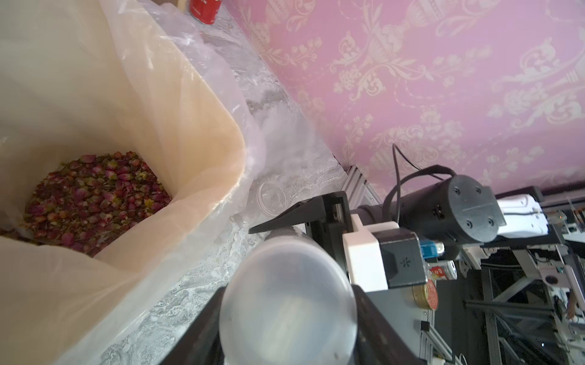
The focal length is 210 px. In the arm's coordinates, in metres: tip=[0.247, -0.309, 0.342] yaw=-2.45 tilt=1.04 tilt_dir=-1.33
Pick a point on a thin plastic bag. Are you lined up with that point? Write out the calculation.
Thin plastic bag: pixel (102, 86)
Going straight down, the gripper lands at: (290, 295)
Gap right in the picture ≈ -0.132 m
Gap up in the picture ≈ 0.191 m
Picture right, in the arm's axes = (cos(yaw), sin(yaw)) = (cos(-2.45), sin(-2.45)) = (-0.770, -0.638)
Picture up, in the arm's axes = (-sin(yaw), cos(yaw)) = (0.638, -0.770)
Move = gap right · picture right + gap up · picture up = -0.132 · (-0.770, -0.638) + 0.191 · (0.638, -0.770) = (0.223, -0.063) m
Goal = tip + move = (0.247, -0.309) + (0.223, -0.063) = (0.470, -0.372) m
Distance to move = √(0.223² + (-0.063)²) = 0.232 m
Lined up (within 0.02 m)? 0.232 ≥ 0.02, so no
